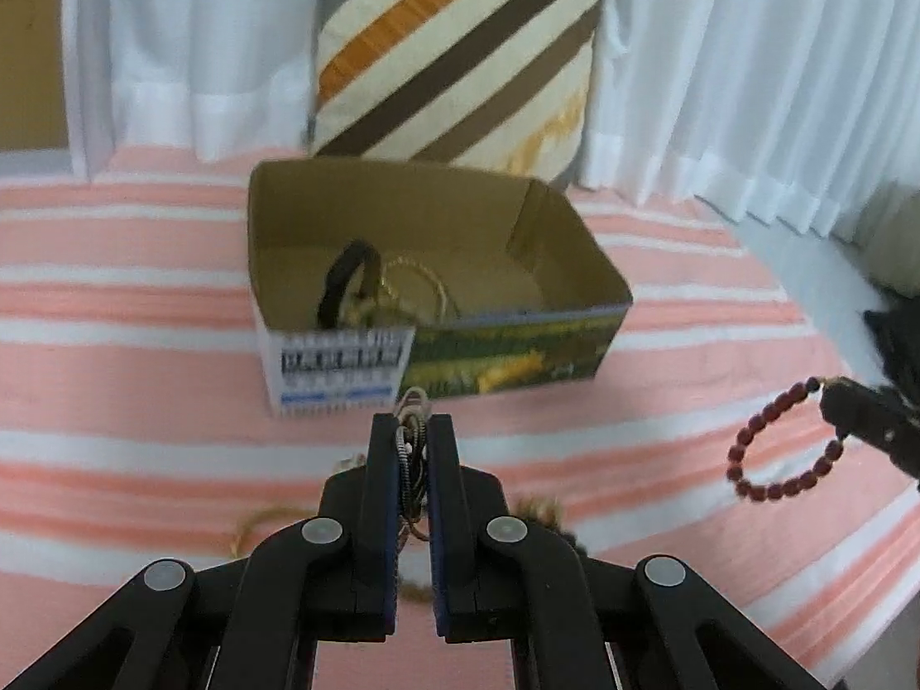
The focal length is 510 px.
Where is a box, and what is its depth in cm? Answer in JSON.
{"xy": [318, 204], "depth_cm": 44.1}
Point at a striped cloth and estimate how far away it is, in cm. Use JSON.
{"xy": [19, 406], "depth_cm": 27.6}
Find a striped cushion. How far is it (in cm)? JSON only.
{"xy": [455, 17], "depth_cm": 53.6}
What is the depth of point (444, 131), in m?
0.60
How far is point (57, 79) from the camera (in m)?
0.46
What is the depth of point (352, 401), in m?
0.34
